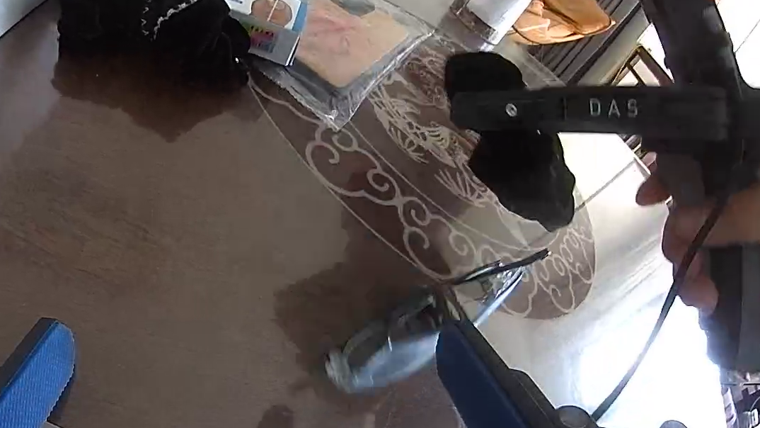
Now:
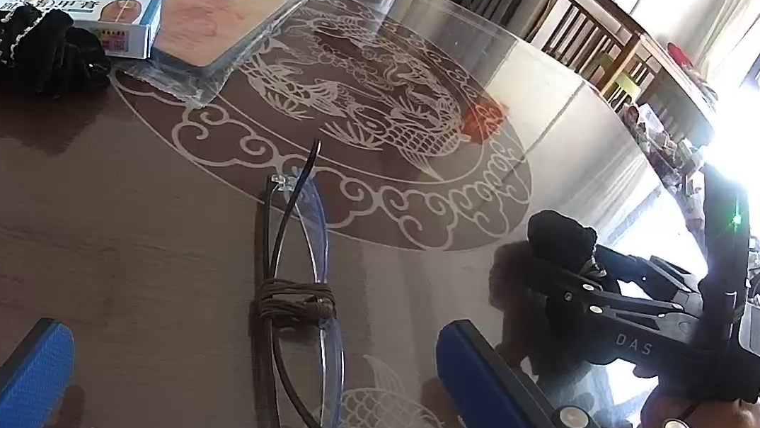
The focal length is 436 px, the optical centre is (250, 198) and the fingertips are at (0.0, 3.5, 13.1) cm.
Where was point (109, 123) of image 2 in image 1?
[233, 121]
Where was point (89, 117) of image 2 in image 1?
[213, 110]
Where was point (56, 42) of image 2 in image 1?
[212, 28]
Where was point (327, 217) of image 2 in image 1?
[438, 267]
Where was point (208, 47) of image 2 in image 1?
[343, 67]
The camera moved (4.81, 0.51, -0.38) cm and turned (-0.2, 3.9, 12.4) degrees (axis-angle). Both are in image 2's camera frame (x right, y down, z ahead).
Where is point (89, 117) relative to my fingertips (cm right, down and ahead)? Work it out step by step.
Same point in image 1: (213, 110)
Lens distortion: too large to triangulate
Estimated depth ≈ 21.4 cm
Right of the camera ≈ -8.4 cm
Down from the camera ≈ -4.3 cm
Offset = (right, down, depth) - fingertips = (-8.4, -4.3, 21.4) - (0.0, 3.5, 13.1) = (-8.4, -7.8, 8.3) cm
Between the fingers? no
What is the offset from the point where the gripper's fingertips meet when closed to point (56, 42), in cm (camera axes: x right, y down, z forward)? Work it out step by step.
Same point in image 1: (212, 28)
Lens distortion: too large to triangulate
Estimated depth ≈ 18.8 cm
Right of the camera ≈ -9.5 cm
Down from the camera ≈ -7.6 cm
Offset = (right, down, depth) - fingertips = (-9.5, -7.6, 18.8) - (0.0, 3.5, 13.1) = (-9.5, -11.1, 5.7) cm
Between the fingers? no
